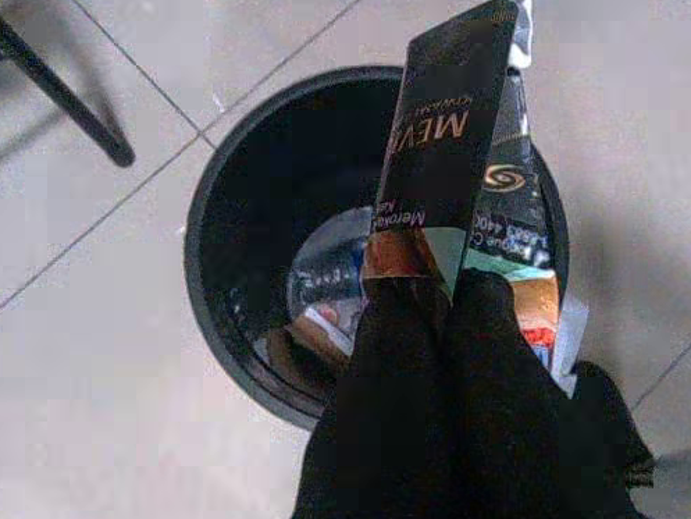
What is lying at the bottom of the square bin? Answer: The bin is round, not square.
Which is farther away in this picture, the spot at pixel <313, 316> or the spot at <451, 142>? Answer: The spot at pixel <313, 316>.
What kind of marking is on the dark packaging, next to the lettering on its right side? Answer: a gold swirl logo
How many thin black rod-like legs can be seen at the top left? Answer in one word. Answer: One
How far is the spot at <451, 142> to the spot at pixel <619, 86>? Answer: 0.640m.
